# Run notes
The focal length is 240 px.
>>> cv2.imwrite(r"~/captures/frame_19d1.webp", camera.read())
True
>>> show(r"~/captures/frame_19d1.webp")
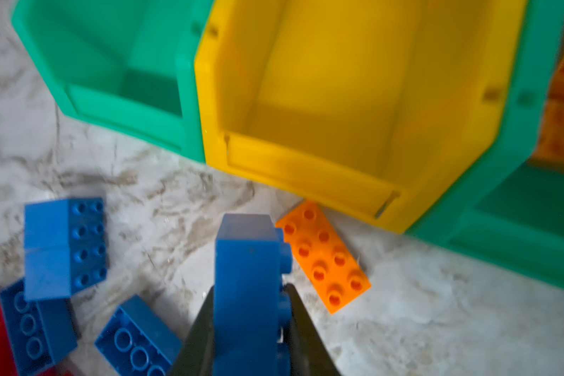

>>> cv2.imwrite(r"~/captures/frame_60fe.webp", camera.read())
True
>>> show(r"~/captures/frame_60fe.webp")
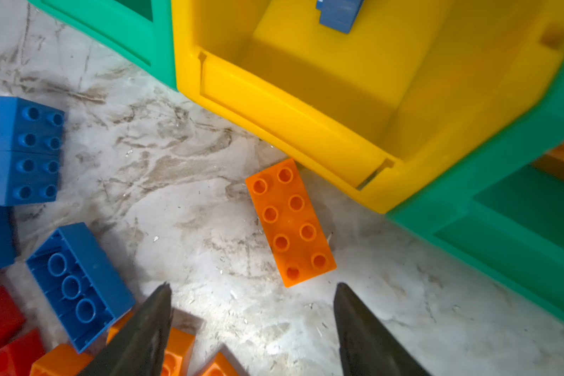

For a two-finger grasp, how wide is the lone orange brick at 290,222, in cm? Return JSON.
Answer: {"result_cm": 3.2}
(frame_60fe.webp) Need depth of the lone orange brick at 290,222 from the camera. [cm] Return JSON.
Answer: {"result_cm": 14.0}
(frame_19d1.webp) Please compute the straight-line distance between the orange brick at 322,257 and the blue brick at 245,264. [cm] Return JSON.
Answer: {"result_cm": 10.4}
